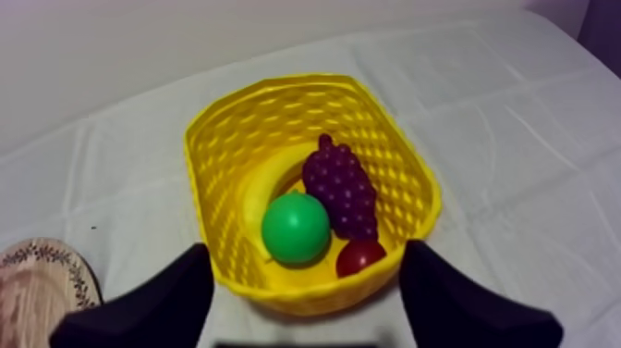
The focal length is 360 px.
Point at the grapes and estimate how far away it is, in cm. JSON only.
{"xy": [341, 190], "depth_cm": 34.3}
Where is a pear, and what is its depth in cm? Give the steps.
Pixel: (297, 227)
Edge pixels: (264, 244), (327, 216)
Apparent span = √((327 - 264)² + (244 - 216)²) = 69 px
Actual span ≈ 6.3 cm
Depth = focal length × actual span / apparent span = 360 × 6.3 / 69 = 32.9 cm
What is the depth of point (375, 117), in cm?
33.5
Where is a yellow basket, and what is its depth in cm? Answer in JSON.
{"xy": [231, 138], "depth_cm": 36.6}
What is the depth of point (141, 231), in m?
0.378
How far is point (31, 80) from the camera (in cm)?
43.9
